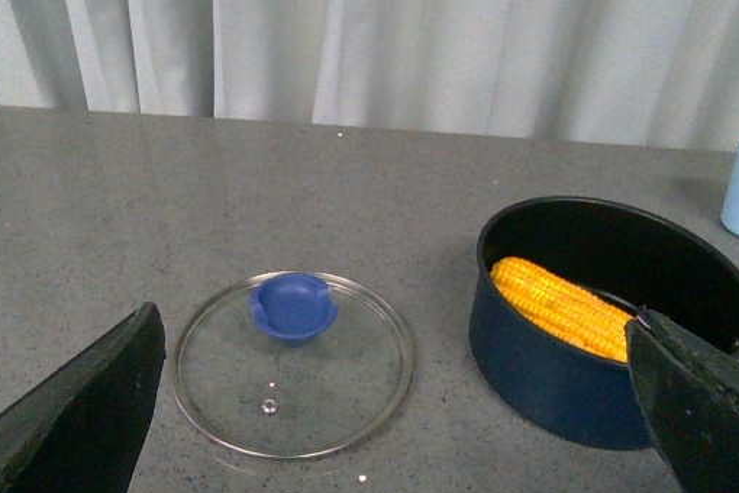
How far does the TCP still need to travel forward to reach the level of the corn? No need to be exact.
9 inches

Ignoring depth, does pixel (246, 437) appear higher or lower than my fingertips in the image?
lower

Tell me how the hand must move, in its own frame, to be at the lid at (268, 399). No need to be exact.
left 2 inches; down 9 inches; forward 7 inches

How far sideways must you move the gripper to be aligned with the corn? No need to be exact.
right 5 inches

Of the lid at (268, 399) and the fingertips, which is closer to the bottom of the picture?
the lid at (268, 399)

